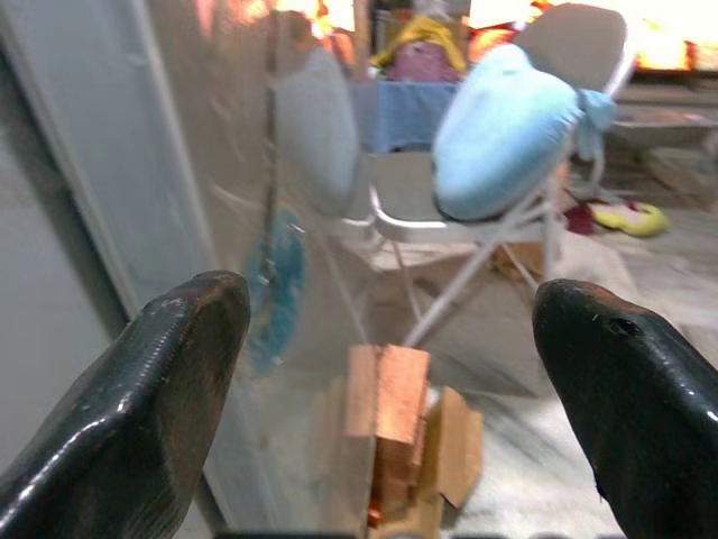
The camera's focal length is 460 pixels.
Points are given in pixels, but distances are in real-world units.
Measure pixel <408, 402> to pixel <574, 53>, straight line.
703 millimetres
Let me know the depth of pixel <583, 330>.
81 millimetres
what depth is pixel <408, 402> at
803 millimetres
